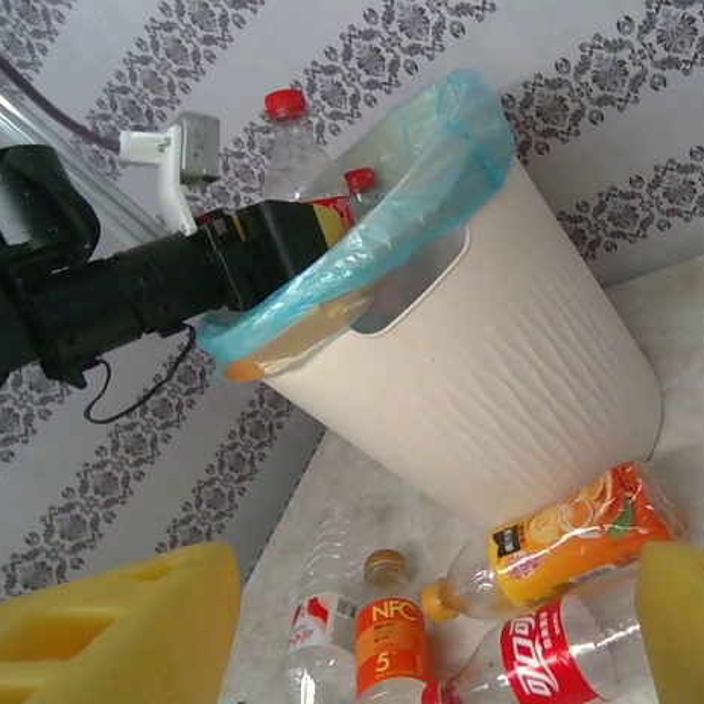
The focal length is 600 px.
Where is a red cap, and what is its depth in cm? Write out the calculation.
Pixel: (285, 104)
Edges: (267, 106), (304, 101)
Apparent size = sqrt((304 - 267)**2 + (106 - 101)**2) = 37 px
True size ~ 2.8 cm
Depth = focal length * true size / apparent size = 600 * 2.8 / 37 = 45.4 cm
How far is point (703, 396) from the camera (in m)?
0.48
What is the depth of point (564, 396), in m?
0.42
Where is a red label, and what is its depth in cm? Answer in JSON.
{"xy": [542, 666], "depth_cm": 35.1}
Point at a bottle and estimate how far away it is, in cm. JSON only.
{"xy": [534, 558], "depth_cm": 41.3}
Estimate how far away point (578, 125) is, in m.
0.56
